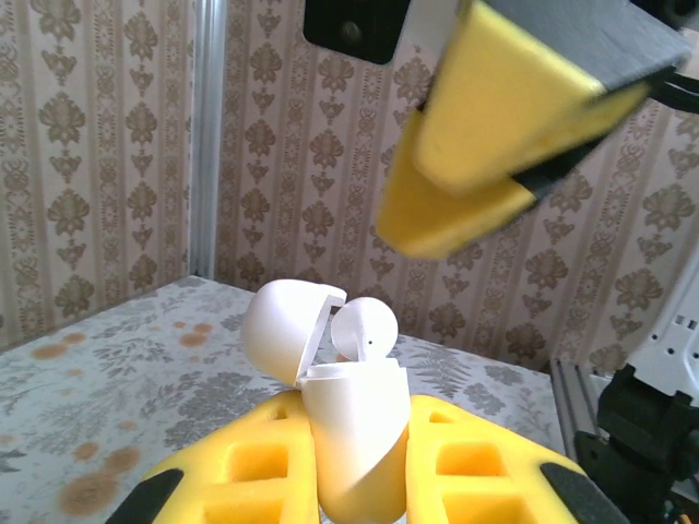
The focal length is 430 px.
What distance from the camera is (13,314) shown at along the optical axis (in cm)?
58.8

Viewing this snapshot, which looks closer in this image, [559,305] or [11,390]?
[11,390]

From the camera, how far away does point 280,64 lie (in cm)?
78.2

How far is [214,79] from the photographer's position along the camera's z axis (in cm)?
81.6

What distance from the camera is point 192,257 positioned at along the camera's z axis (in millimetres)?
919

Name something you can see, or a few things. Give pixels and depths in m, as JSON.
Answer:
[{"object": "case", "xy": [360, 464], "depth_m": 0.072}, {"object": "lid", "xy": [286, 329], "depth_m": 0.077}, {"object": "white earbud", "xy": [360, 332], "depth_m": 0.089}]

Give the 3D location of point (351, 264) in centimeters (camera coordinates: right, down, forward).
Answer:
(-0.4, 0.4, 83.1)

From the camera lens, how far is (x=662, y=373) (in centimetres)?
39.1

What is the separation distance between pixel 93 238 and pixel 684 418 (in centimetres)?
80.0

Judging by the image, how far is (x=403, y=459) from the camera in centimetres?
7.5

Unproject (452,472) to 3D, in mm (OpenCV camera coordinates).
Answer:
(17, 35, 71)

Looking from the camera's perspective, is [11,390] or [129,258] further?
[129,258]

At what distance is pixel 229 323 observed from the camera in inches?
27.97

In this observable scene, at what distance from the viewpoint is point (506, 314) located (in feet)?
2.48

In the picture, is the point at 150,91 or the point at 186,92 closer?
the point at 150,91

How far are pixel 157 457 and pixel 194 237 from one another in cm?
56.2

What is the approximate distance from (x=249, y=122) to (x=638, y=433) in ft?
2.54

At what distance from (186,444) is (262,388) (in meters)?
0.13
